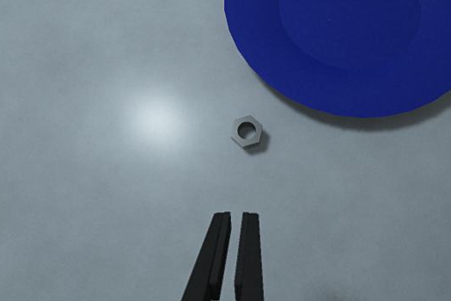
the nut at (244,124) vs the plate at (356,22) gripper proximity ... the nut
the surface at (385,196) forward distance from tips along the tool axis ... 0.08 metres
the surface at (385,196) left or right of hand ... right
